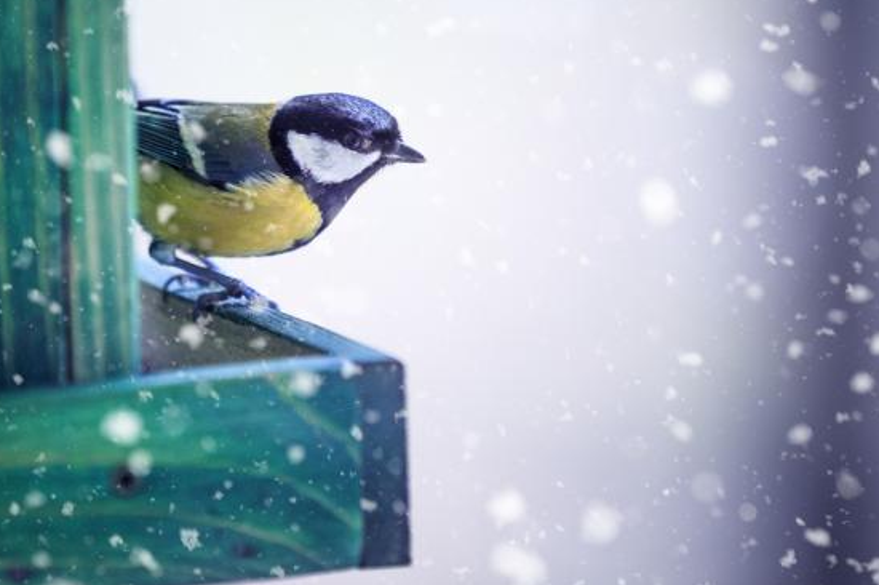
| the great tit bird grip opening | 4.2 centimeters |
